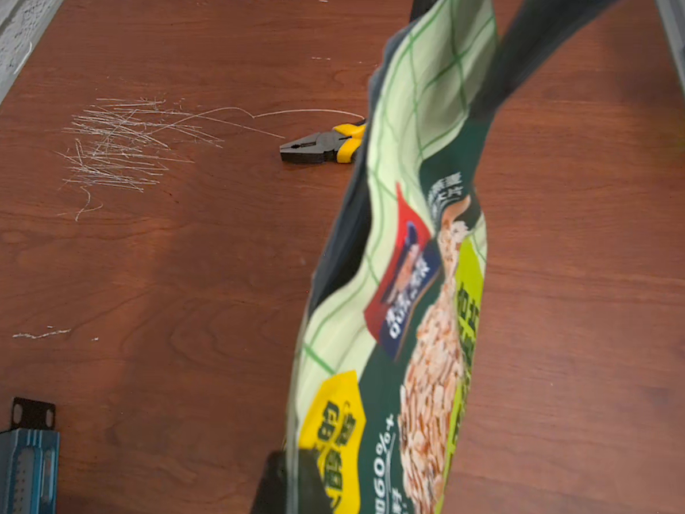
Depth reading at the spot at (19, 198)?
35.8 centimetres
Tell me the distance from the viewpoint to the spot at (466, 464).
26.7 centimetres
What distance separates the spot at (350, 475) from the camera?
10.1 centimetres
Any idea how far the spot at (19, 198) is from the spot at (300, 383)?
43.2 centimetres
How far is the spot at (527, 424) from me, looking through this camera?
27.7 centimetres
